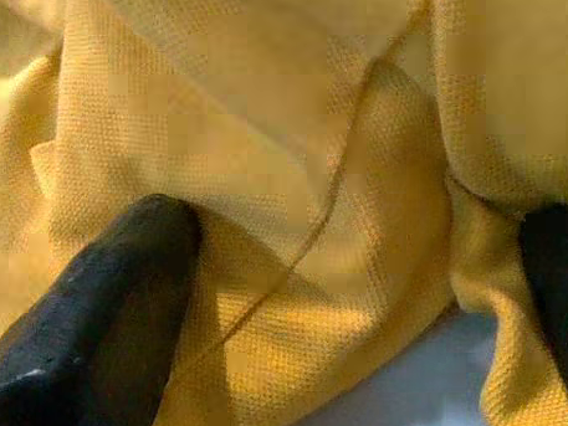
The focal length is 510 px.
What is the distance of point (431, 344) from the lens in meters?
0.09

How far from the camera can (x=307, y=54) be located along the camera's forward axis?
73mm

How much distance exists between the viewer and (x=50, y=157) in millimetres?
112

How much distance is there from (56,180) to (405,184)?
6.7cm

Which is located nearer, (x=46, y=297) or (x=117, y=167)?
(x=46, y=297)

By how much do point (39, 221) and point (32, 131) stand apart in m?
0.02

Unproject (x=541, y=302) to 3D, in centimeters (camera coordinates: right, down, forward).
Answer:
(4.3, 1.5, 8.2)

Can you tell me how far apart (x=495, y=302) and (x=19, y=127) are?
104 millimetres

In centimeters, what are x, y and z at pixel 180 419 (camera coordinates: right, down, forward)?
(-1.9, 3.7, 9.3)

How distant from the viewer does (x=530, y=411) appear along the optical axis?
77 mm

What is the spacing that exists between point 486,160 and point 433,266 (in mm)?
22

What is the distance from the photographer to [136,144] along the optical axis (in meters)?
0.09

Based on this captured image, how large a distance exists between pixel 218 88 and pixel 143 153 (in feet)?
0.07

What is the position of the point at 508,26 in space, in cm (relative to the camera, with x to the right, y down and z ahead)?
(3.0, -2.5, 6.5)

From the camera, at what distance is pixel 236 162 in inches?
3.51

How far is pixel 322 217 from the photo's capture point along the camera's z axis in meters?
0.09

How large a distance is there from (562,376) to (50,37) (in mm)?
120

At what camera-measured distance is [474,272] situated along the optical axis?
0.09 metres

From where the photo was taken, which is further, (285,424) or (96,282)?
(285,424)

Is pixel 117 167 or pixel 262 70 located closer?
pixel 262 70

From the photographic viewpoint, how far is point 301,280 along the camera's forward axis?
0.294 feet
